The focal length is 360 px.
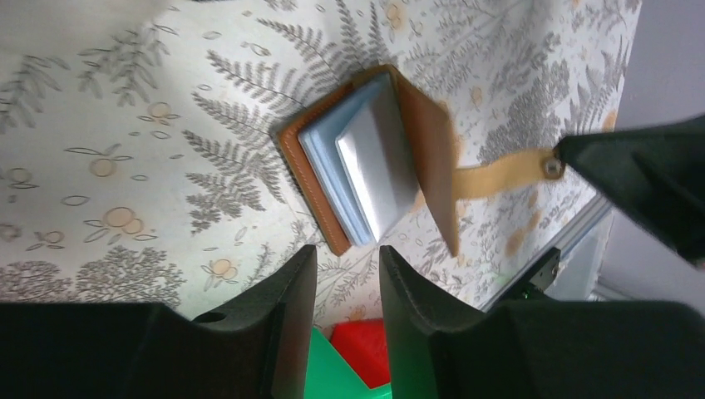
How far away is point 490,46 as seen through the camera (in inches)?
10.79

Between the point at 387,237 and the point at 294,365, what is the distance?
0.610 ft

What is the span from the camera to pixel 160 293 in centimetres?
18.7

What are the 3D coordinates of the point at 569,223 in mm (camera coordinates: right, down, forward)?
(317, 29, 523)

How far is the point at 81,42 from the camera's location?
0.133 metres

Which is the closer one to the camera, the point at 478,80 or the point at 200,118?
the point at 200,118

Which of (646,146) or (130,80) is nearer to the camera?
(130,80)

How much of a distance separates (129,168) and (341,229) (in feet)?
0.417

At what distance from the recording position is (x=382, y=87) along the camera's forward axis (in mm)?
212

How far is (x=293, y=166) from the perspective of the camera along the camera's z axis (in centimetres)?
20.2

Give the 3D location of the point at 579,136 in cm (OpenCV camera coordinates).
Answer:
(11.8, -3.5, 18.5)

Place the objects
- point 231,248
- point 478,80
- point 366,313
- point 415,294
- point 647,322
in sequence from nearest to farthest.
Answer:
1. point 647,322
2. point 415,294
3. point 231,248
4. point 478,80
5. point 366,313

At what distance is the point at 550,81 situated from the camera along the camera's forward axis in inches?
13.66

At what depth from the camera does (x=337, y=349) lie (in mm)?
276

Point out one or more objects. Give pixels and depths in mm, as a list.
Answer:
- card holder (320, 195): 218 mm

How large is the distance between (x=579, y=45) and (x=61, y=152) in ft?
1.393

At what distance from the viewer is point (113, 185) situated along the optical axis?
0.156 m

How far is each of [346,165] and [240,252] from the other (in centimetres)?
8.0
